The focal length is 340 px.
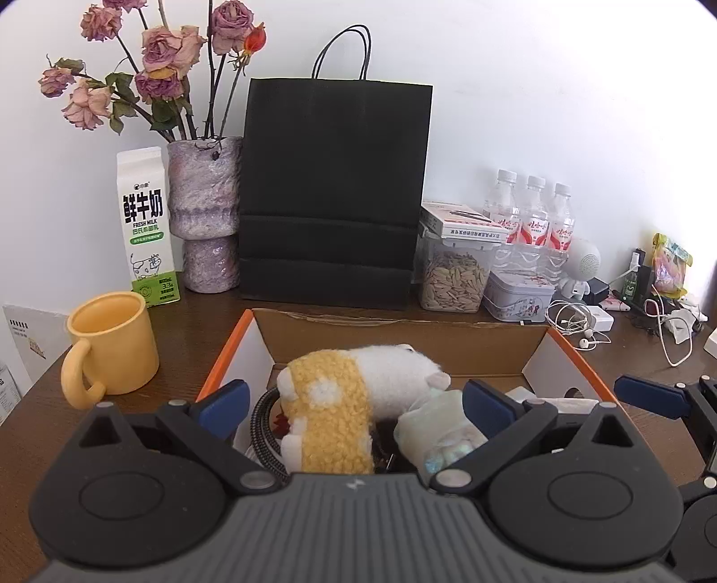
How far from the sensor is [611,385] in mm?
341

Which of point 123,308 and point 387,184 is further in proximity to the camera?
point 387,184

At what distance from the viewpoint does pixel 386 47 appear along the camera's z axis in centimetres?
43.1

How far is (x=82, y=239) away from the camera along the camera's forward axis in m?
0.56

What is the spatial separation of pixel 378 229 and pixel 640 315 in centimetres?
60.1

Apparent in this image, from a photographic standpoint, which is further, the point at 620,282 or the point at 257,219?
the point at 620,282

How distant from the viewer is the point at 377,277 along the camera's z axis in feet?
1.57

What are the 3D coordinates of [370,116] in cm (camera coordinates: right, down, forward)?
(1.9, -24.0, 39.2)

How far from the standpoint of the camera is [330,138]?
0.41 m

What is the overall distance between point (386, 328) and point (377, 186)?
0.21 metres

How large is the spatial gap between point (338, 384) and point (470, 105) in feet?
1.66

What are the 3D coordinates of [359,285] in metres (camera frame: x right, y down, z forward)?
(0.004, -0.020, 0.484)

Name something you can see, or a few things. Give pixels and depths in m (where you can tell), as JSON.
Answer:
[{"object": "seed jar", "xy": [455, 273], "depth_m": 0.473}, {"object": "open cardboard box", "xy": [403, 337]}, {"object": "milk carton", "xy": [146, 228], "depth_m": 0.392}, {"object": "yellow mug", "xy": [112, 345], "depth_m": 0.251}, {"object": "tin", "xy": [520, 295], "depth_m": 0.471}, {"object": "crumpled iridescent plastic wrap", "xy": [442, 430], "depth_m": 0.174}]

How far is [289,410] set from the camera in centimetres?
20.5

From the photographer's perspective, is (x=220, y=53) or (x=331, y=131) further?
(x=331, y=131)

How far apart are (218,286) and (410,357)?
1.209 feet

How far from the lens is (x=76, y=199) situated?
51.8 centimetres

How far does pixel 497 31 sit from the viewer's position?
1.330 feet
